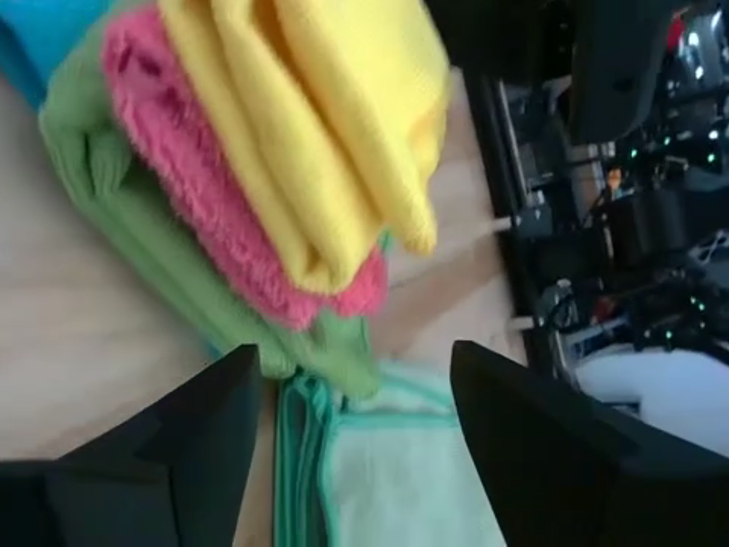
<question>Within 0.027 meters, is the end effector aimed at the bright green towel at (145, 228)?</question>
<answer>No</answer>
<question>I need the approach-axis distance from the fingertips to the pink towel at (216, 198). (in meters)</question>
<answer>The pink towel at (216, 198) is 0.033 meters ahead.</answer>
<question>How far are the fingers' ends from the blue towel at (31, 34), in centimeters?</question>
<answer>That's about 12.4 centimeters.</answer>
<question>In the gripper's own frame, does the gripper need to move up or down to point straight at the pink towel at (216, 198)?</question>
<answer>The gripper should go up.</answer>
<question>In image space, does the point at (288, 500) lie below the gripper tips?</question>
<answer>Yes.</answer>
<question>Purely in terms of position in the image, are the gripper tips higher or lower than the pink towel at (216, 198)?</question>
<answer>In the image, the gripper tips appear lower than the pink towel at (216, 198).</answer>
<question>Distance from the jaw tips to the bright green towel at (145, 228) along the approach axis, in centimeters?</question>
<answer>4.7 centimeters along the approach axis.</answer>
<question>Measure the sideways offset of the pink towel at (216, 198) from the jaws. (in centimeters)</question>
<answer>3.5 centimeters to the left, more or less.</answer>
